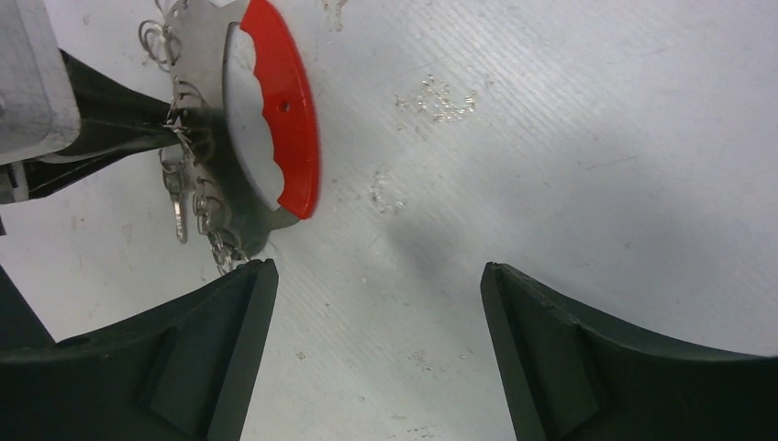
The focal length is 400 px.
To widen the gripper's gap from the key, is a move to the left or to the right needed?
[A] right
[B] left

[A]

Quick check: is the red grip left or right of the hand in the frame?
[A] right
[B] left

[B]

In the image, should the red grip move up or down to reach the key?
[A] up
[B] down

[B]

